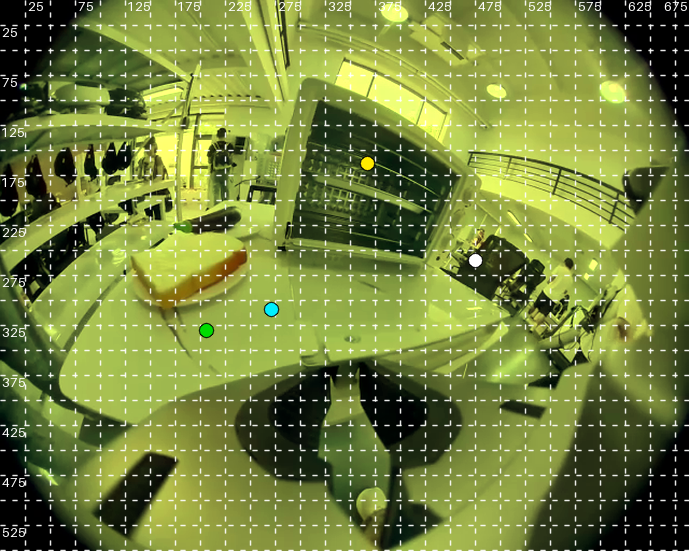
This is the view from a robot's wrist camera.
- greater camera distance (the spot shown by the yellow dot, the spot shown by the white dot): the spot shown by the white dot
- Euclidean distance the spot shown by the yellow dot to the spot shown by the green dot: 32 cm
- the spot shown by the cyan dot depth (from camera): 16 cm
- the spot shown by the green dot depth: 12 cm
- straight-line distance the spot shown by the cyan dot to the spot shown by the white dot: 156 cm
